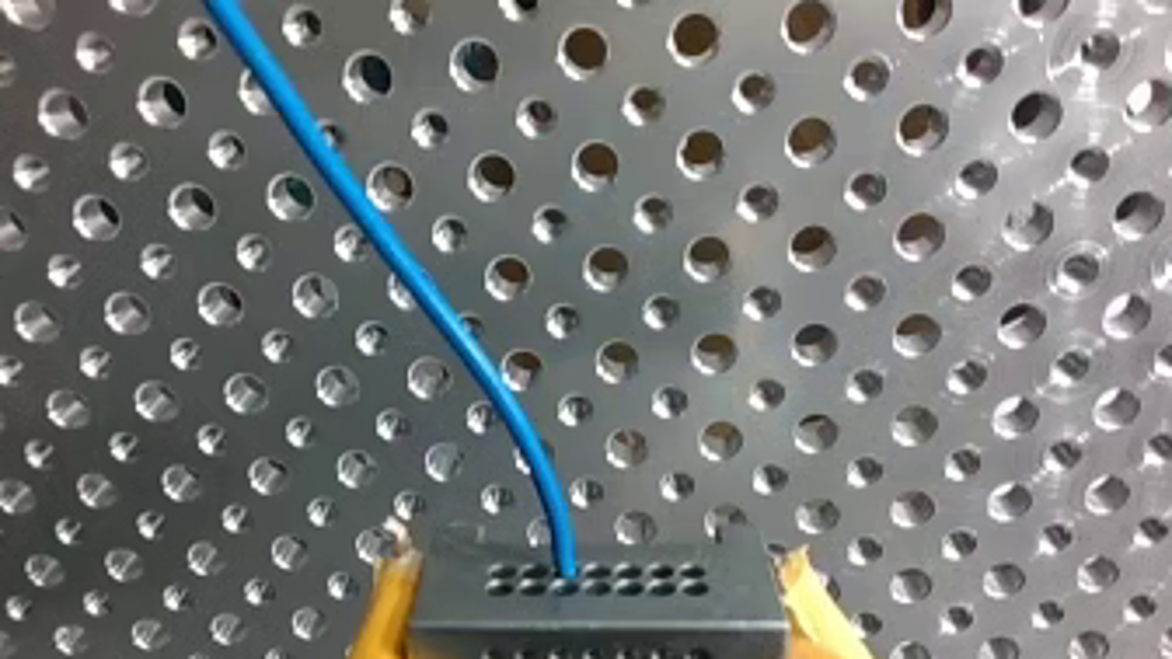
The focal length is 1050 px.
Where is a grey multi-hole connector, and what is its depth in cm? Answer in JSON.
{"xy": [650, 632], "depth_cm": 12.0}
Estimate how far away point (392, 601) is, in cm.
13.3
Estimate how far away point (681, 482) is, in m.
0.23
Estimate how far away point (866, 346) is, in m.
0.21
